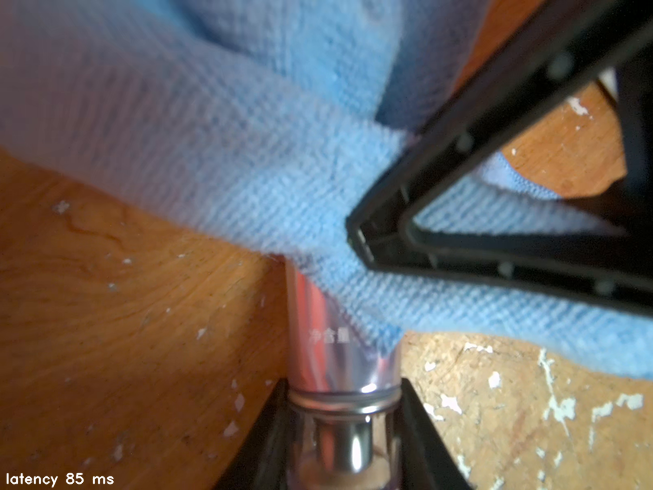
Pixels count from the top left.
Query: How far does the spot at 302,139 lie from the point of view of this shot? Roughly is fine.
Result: 0.06 m.
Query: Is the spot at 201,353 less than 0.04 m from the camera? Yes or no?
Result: No.
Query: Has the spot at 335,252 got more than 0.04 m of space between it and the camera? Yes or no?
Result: Yes.
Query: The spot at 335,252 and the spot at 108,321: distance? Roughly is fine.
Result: 0.08 m.
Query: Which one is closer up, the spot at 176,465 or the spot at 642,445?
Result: The spot at 176,465.
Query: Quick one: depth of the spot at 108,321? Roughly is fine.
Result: 0.09 m.
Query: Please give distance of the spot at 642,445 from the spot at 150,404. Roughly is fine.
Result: 0.21 m.
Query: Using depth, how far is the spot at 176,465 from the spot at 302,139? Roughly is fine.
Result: 0.10 m.
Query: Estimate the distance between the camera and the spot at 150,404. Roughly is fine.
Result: 0.09 m.
